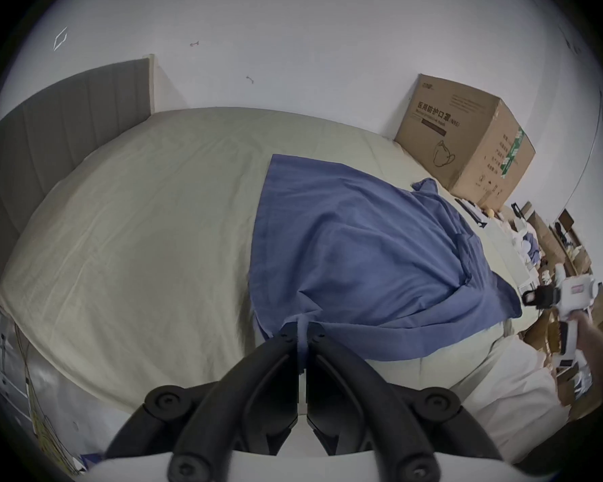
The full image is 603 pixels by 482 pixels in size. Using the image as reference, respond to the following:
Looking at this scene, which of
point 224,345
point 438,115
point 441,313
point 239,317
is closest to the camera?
point 224,345

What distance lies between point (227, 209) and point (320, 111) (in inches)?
37.27

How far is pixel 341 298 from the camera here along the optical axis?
21.9cm

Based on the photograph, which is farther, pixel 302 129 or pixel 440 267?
pixel 302 129

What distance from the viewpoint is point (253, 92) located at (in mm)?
800

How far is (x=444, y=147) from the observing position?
655mm

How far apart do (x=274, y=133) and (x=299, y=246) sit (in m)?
0.501

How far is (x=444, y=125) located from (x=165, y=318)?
1.135m

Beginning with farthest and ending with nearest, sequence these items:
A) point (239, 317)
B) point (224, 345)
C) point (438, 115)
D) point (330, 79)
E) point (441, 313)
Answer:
point (330, 79)
point (438, 115)
point (441, 313)
point (239, 317)
point (224, 345)

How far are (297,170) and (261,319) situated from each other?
323 millimetres

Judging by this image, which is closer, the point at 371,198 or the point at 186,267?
the point at 186,267

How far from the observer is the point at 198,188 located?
31.6 cm

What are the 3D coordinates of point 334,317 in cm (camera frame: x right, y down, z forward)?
(3.5, 8.3, 19.5)

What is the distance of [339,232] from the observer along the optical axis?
284 millimetres

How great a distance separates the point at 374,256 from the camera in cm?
27.0

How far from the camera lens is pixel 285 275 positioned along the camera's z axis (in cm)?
23.1

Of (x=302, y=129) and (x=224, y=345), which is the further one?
(x=302, y=129)

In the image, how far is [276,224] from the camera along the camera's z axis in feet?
0.942

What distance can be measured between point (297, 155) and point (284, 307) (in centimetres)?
41.2

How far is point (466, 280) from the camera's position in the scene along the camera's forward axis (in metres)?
0.276

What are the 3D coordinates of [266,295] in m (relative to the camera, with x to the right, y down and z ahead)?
(-0.040, 0.062, 0.208)

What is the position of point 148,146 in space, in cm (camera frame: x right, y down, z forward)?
(-46.6, -28.8, 41.7)

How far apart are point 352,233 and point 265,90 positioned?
97.7cm
